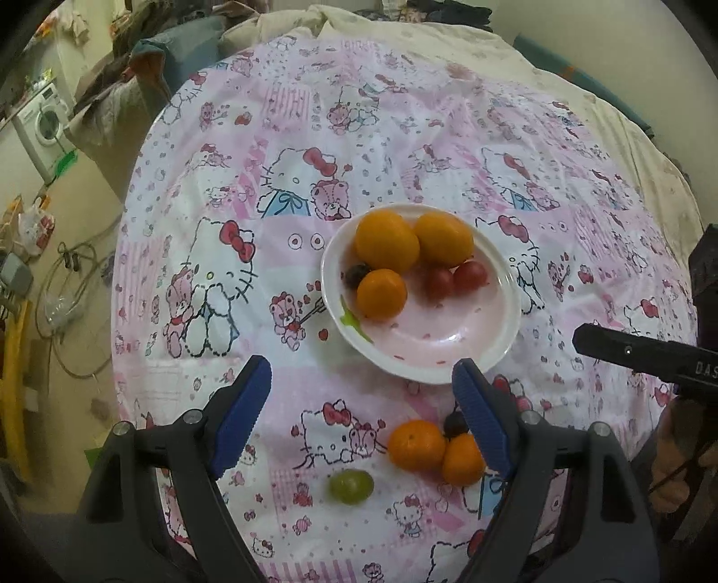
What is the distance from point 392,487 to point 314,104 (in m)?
0.54

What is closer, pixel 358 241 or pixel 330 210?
pixel 358 241

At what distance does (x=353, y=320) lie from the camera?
0.23 meters

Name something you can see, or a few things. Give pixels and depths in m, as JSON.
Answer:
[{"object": "dark grape", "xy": [453, 424], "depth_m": 0.198}, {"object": "plate", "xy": [503, 332], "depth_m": 0.234}, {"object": "green grape", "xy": [351, 485], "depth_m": 0.157}]

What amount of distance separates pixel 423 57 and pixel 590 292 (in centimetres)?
80.6

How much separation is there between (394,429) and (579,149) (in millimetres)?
770

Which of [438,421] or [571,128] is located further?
[571,128]

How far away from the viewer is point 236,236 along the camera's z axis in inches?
9.79

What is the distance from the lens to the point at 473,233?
29.2 centimetres

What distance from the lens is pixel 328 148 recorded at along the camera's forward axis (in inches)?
13.66

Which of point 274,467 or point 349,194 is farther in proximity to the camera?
point 349,194

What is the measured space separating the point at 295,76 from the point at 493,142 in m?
0.40

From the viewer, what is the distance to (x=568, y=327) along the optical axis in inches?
10.23

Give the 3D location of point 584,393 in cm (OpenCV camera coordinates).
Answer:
(23.8, 11.3, 20.6)

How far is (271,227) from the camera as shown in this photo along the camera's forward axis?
268 millimetres

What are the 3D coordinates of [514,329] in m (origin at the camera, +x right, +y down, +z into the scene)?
(0.145, 0.039, 0.229)

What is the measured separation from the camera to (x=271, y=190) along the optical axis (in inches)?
11.46

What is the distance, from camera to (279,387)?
0.20m
